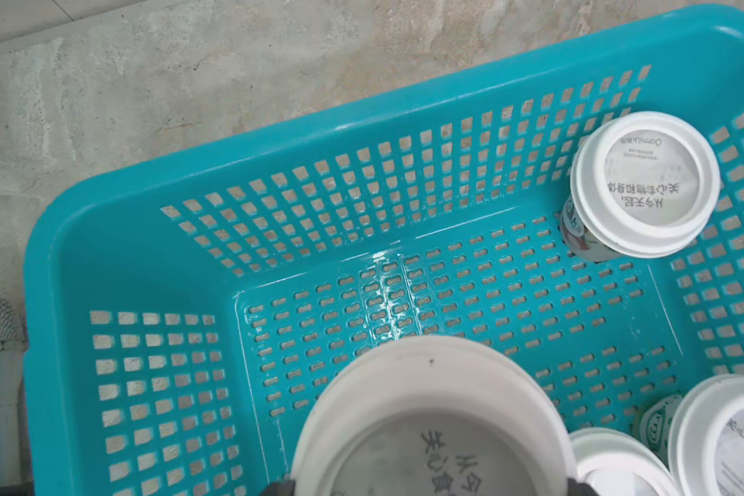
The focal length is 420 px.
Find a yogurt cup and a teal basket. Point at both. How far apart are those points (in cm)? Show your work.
Yogurt cup: pixel (640, 204), depth ≈ 22.2 cm
Teal basket: pixel (229, 264), depth ≈ 25.0 cm
Offset in the image plane ≈ 23.1 cm
Depth offset = 25.0 − 22.2 = 2.8 cm
Distance = √(offset in the image plane² + depth offset²) = √(23.1² + 2.8²) = 23.3 cm
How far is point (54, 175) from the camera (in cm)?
29.0
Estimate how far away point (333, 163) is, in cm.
20.1
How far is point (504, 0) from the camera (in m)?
0.31
